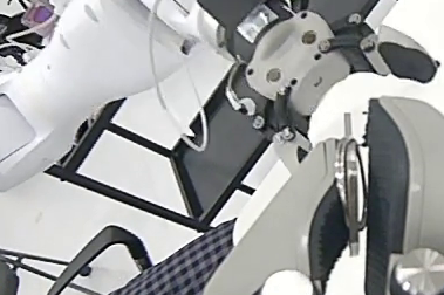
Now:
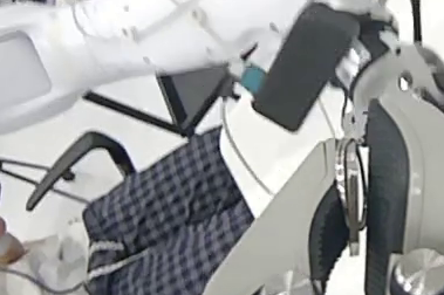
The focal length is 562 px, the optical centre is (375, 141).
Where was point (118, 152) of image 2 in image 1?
[136, 247]
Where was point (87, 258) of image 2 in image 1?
out of view
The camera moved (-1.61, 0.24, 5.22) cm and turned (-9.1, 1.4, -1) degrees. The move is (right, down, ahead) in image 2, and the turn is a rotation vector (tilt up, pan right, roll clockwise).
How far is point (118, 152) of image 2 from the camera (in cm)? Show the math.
Match in image 1: (136, 247)
Lens distortion: small
With the camera's turn undone = (136, 247) rotated by (9.1, -1.4, 1) degrees = (123, 153)
Shift in x = 123 - 118 = 5 px, too small to triangulate
Depth by eye ~ 107.1 cm
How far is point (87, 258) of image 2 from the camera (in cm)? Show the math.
Match in image 1: out of view, so can't triangulate
Depth by eye ~ 93.6 cm
